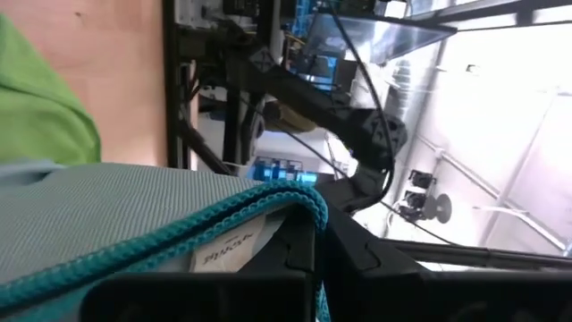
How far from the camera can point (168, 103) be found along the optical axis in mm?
501

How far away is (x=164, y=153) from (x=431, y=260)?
58.3 cm

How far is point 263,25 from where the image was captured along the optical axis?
36.36 inches

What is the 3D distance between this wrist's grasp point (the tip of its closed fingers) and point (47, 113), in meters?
0.246

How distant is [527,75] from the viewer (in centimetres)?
256.3

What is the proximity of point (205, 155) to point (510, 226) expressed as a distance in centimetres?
304.4

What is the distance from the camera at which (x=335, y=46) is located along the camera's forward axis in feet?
4.144

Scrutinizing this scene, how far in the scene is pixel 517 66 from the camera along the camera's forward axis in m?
2.685

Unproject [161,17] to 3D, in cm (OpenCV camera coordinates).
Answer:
(-19.5, -22.4, 44.0)

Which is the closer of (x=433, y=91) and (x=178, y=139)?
(x=178, y=139)

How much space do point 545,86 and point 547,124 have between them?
330mm

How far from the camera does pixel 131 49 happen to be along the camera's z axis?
36.9 centimetres

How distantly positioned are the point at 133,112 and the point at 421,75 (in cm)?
452.8

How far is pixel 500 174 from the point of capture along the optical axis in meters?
2.763

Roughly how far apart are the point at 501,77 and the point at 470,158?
2.884 ft

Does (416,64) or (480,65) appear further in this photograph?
(416,64)

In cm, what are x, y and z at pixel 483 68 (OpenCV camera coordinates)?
(214.0, -104.3, 312.9)

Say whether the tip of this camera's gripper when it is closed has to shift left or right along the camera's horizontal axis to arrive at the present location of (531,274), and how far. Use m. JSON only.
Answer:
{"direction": "right", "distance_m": 0.020}

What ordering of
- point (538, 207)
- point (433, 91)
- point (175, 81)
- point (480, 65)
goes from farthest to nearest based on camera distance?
point (433, 91), point (480, 65), point (538, 207), point (175, 81)

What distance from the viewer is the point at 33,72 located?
21.3cm

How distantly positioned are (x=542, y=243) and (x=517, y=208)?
1.170 feet

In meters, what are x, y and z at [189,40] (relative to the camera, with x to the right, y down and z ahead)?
(-0.162, -0.203, 0.474)

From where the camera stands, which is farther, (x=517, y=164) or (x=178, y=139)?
(x=517, y=164)

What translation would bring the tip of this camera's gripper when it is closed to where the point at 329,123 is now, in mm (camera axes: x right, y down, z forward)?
(52, -79, 327)

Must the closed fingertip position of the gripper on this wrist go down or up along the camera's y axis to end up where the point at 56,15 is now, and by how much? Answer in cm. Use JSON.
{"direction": "up", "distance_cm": 14.6}

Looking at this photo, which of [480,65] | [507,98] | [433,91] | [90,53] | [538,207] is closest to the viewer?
[90,53]

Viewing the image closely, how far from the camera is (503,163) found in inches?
108.35
